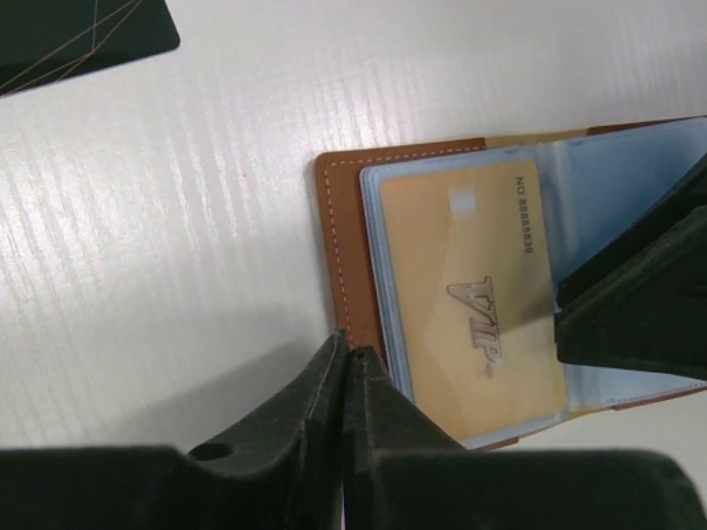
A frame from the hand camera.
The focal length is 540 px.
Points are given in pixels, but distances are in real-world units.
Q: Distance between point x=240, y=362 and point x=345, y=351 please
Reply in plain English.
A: 3.9 cm or so.
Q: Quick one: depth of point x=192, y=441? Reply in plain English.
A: Its depth is about 15.4 cm.
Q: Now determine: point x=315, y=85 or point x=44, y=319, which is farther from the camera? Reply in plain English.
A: Point x=315, y=85 is more distant.
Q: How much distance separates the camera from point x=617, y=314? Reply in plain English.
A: 13.8 cm.
